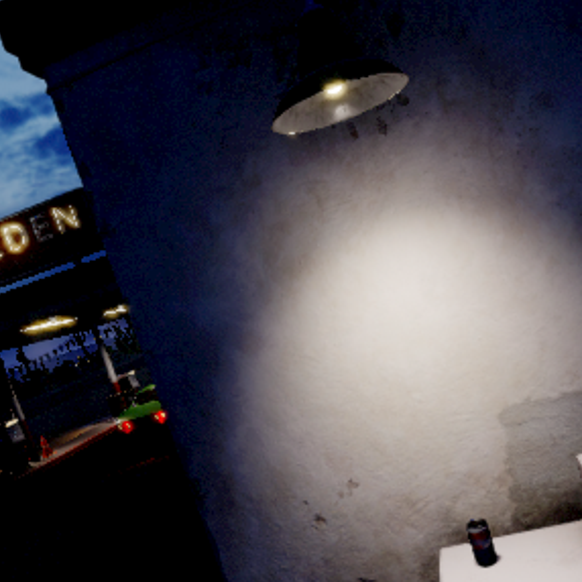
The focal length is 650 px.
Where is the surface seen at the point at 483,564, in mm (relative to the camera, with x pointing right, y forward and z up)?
(776, 2453, -1097)

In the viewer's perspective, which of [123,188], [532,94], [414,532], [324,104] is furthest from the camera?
[123,188]

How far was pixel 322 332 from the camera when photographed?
9.25ft

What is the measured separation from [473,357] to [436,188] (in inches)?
27.4

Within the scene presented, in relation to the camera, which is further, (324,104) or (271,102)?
(271,102)

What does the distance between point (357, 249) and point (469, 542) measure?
4.50ft

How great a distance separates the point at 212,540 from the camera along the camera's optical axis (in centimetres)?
298

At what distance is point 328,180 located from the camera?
278 cm

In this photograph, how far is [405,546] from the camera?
279 centimetres

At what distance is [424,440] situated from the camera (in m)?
2.75

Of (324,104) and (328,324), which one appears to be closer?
(324,104)

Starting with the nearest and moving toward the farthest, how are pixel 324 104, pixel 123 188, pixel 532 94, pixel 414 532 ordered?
pixel 324 104, pixel 532 94, pixel 414 532, pixel 123 188

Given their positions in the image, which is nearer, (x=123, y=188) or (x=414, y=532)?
(x=414, y=532)

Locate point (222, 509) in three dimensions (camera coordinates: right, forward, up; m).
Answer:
(-0.32, 2.96, -1.04)

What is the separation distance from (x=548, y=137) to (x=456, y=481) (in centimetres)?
142

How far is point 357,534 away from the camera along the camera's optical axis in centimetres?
284

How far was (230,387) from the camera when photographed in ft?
9.58

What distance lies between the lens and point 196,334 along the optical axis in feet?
9.64

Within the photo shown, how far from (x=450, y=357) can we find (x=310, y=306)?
24.8 inches

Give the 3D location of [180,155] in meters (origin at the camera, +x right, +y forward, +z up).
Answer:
(-0.46, 2.91, 0.55)

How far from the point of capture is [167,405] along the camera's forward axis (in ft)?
9.80

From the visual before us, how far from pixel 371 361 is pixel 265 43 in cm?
134

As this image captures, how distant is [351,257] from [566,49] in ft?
3.54
